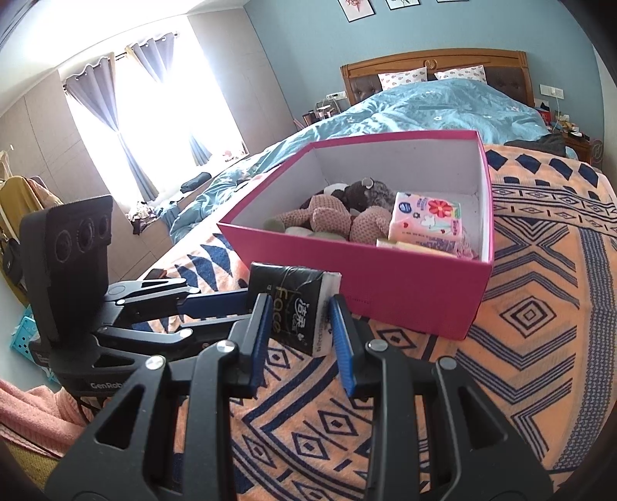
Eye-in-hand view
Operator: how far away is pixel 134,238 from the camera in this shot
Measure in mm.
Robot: Around 1690 mm
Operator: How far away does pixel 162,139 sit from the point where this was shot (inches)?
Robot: Around 75.7 in
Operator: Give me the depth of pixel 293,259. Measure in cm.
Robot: Around 22.3 cm
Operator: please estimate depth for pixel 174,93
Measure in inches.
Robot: Around 71.7 in
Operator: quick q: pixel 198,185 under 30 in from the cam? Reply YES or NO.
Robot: NO
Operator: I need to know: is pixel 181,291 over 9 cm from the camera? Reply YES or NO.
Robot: YES
